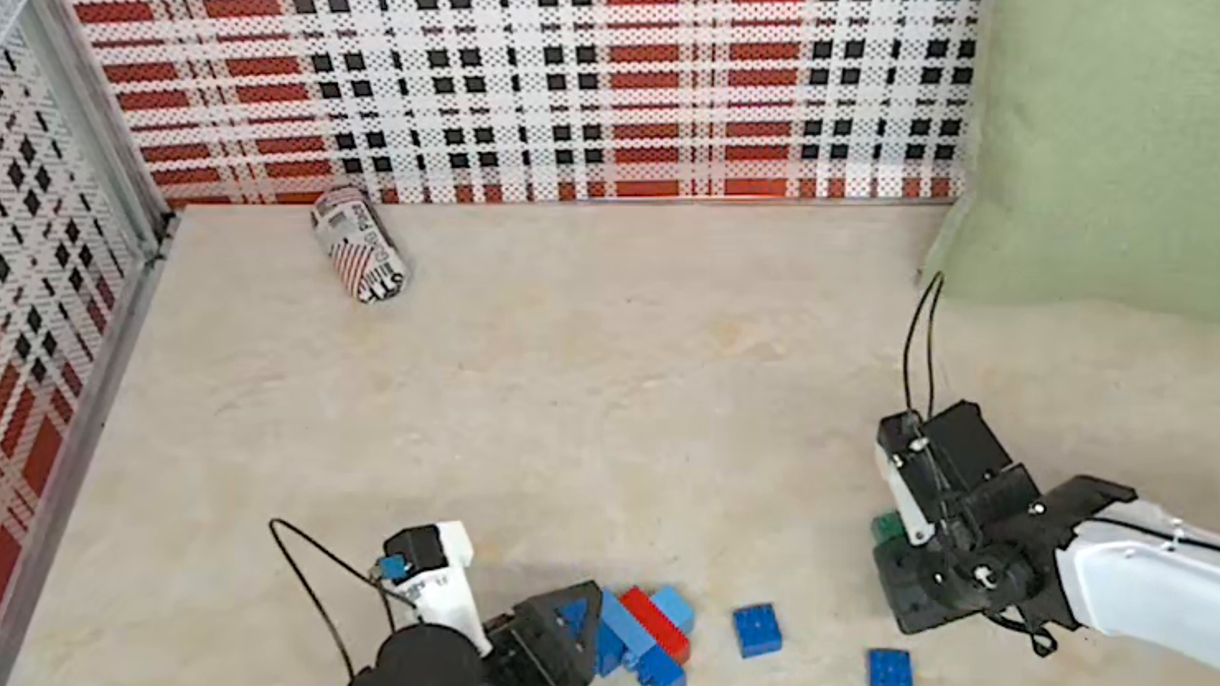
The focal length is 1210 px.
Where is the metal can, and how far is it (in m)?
(351, 228), 1.185 m
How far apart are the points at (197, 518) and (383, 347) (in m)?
0.226
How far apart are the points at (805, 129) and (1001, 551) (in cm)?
64.7
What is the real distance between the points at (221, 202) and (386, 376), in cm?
31.1
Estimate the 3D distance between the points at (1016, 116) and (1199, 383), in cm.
30.4
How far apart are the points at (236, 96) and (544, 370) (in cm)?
40.5
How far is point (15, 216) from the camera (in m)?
1.046
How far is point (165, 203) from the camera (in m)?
1.276
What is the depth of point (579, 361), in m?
1.132
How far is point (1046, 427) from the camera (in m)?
1.073
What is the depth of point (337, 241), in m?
1.185
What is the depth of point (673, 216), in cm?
125.8
